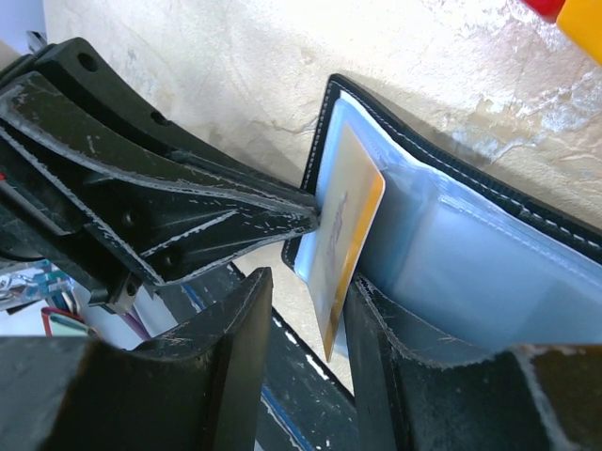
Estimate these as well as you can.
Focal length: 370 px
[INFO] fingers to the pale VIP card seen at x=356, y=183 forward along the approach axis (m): 0.017
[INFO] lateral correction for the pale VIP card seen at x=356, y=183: right
